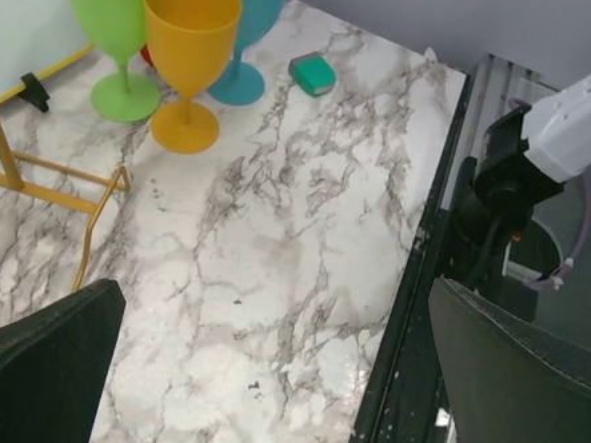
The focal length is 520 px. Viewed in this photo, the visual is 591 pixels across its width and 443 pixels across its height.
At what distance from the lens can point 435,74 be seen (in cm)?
72.2

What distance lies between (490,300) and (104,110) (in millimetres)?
461

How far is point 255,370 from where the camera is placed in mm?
460

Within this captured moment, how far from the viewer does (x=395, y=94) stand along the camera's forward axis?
2.243ft

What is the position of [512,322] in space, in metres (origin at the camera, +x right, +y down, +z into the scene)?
(0.045, 0.021, 0.107)

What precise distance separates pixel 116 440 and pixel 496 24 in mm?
693

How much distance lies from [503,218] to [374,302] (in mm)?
148

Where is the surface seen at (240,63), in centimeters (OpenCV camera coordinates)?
(-6.8, -19.6, 65.0)

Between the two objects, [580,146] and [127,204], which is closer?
[580,146]

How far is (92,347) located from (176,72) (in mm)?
384

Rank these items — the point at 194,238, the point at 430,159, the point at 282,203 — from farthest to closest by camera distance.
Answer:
the point at 430,159 > the point at 282,203 > the point at 194,238

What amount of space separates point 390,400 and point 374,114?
35.1 centimetres

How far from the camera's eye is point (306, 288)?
20.16 inches

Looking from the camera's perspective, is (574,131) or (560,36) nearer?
(574,131)

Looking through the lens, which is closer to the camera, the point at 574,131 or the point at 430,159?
the point at 574,131

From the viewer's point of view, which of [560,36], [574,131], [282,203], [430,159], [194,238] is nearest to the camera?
[574,131]

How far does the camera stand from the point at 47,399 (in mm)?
105

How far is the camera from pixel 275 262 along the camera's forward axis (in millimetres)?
520

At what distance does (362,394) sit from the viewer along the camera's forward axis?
0.468m

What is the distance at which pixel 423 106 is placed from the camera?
2.238 feet

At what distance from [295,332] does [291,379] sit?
0.143 ft

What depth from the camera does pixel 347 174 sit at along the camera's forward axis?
1.958ft

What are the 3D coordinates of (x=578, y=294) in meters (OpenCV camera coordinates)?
(0.314, 0.081, 0.573)
